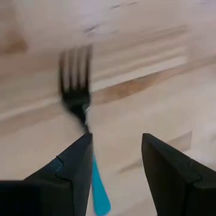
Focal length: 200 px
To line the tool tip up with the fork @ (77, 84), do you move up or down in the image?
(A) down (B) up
(B) up
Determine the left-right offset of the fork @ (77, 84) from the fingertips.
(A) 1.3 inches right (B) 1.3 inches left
(B) 1.3 inches left
